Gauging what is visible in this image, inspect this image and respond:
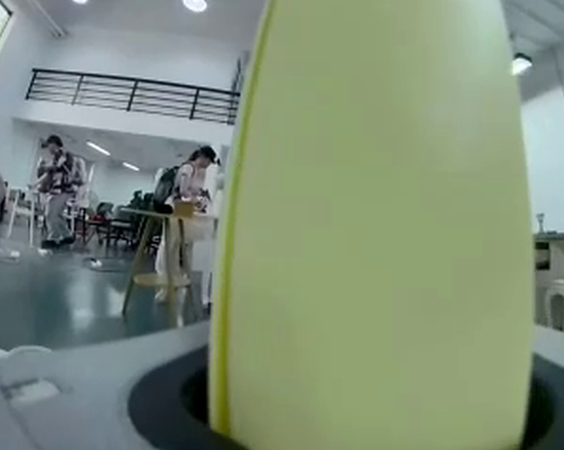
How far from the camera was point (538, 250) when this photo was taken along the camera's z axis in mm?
1508

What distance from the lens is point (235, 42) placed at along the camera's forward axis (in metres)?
6.303

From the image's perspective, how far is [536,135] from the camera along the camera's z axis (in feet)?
6.238

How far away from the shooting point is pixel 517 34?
1.583 meters

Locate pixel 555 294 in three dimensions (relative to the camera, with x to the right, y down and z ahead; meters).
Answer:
(1.750, 0.565, 1.357)

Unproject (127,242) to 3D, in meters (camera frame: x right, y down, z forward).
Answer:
(-2.900, 0.395, 5.425)

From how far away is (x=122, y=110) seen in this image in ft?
19.775

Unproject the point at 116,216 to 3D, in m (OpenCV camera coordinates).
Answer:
(-3.052, -0.074, 5.238)

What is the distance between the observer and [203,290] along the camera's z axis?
242.3 cm

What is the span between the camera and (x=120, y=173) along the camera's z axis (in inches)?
264.60

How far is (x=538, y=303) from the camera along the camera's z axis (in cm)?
152.4

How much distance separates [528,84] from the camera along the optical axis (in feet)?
6.284
